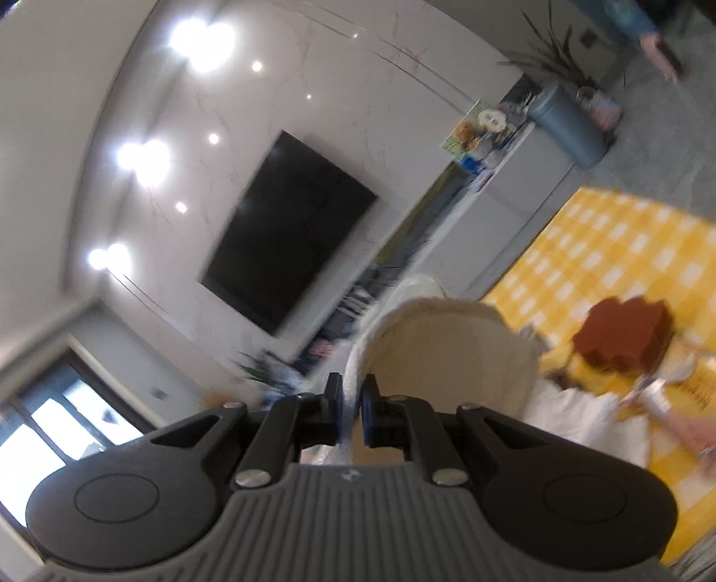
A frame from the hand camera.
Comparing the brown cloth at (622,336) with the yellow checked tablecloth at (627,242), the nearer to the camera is the brown cloth.
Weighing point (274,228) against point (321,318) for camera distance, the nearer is point (274,228).
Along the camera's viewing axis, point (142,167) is 1.89 metres out.
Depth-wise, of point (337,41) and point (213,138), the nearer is point (337,41).
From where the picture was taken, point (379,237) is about 1.85 metres away.
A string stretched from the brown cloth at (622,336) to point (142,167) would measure 2.59 metres.
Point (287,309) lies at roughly 2.03 metres from the camera.
